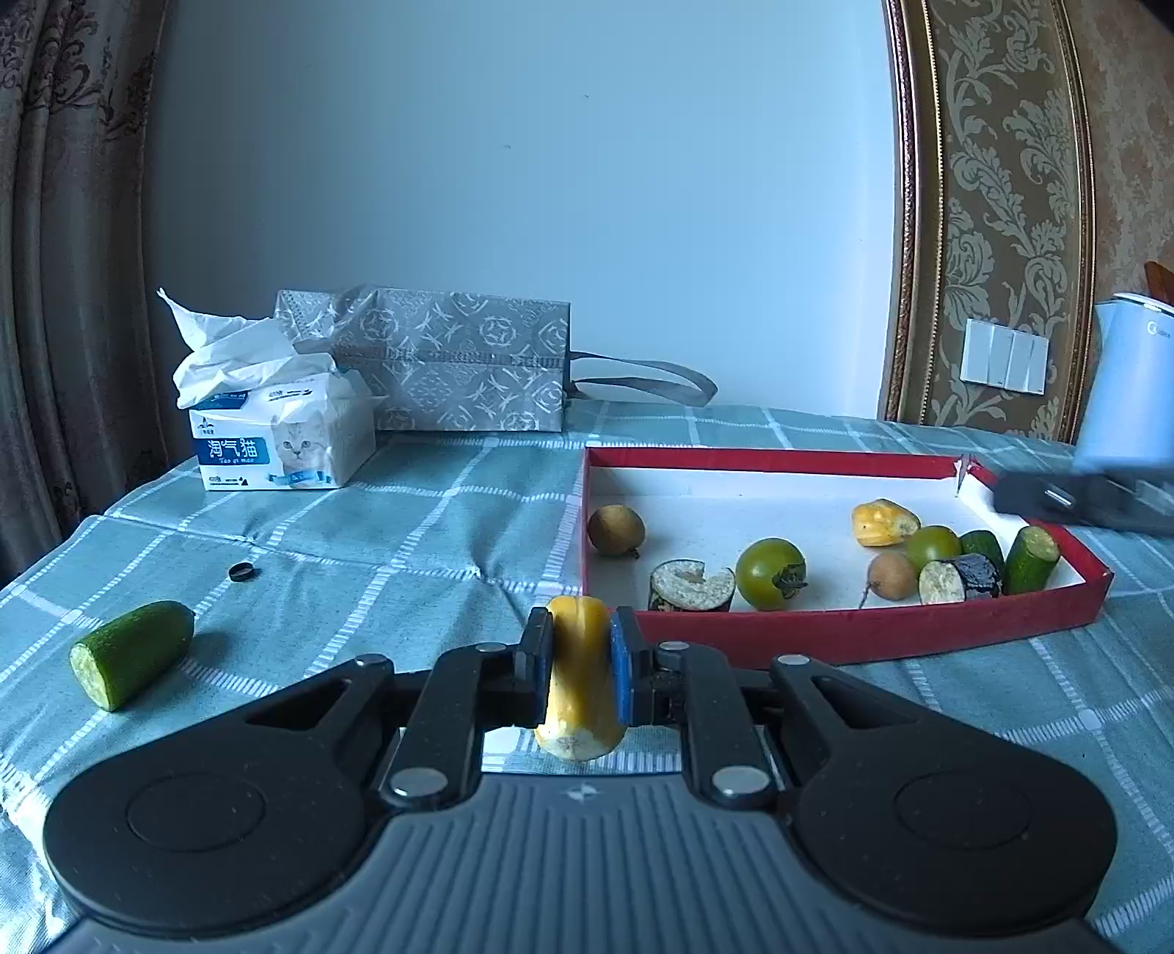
[request] If this camera image were flipped horizontally twice, which side of the smaller green tomato @ [932, 547] would the brownish round fruit @ [615, 530] be on: right or left?
Options: right | left
[reply] left
[request] Which direction, right or left, would you tug the smaller green tomato @ [932, 547] to get it farther from the middle of the image?
Options: left | right
[reply] right
